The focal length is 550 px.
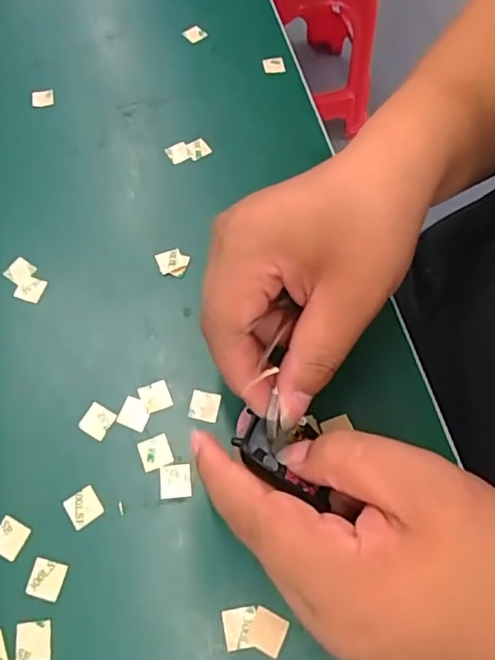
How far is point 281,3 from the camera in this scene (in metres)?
0.977

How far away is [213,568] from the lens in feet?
0.902

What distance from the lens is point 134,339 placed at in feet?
1.037

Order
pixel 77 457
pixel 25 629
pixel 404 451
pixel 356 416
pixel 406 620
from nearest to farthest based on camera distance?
1. pixel 406 620
2. pixel 404 451
3. pixel 25 629
4. pixel 77 457
5. pixel 356 416

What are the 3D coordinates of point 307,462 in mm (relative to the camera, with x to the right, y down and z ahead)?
(24, 54, 240)

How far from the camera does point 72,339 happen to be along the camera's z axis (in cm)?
31.6

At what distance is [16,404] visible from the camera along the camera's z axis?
301mm

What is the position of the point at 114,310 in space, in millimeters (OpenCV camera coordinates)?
(-79, -12, 324)

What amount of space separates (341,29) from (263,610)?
1473 millimetres

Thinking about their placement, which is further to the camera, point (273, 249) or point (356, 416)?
point (356, 416)

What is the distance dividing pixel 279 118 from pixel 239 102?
0.107 ft

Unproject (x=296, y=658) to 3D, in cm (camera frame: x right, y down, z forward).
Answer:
(2.0, 14.2, 26.4)

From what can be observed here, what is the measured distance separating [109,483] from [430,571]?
0.507ft

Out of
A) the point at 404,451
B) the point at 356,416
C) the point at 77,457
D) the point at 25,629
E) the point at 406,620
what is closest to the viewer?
the point at 406,620

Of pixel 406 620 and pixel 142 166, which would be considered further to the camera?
pixel 142 166

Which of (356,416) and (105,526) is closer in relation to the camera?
(105,526)

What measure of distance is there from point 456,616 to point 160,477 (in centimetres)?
14.3

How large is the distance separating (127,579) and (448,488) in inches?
5.96

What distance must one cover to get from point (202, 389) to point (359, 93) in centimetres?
112.3

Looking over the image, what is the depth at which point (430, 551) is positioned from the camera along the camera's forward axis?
207 mm

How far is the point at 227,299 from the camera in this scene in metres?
0.224

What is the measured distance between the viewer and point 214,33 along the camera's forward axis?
1.385 ft

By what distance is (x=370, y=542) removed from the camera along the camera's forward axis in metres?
0.211
